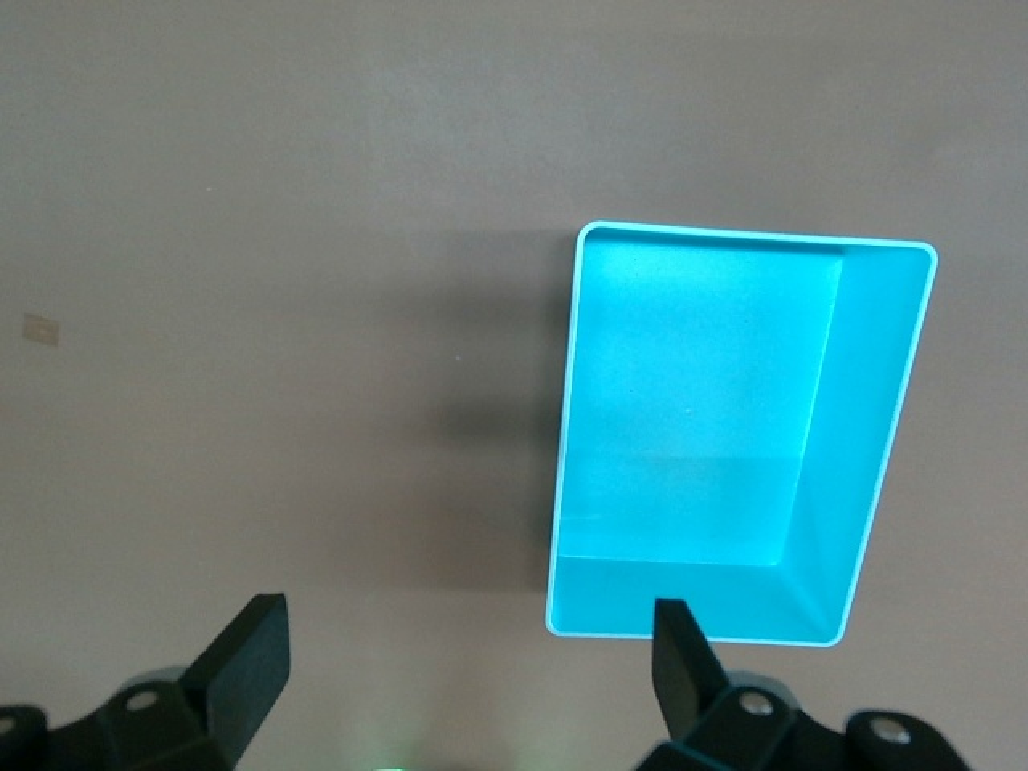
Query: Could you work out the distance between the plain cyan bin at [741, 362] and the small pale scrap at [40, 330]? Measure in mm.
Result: 595 millimeters
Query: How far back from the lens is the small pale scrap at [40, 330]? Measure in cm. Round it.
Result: 52 centimeters
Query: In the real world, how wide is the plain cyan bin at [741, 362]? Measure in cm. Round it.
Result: 25 centimeters
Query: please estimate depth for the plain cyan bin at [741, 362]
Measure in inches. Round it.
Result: 21 inches
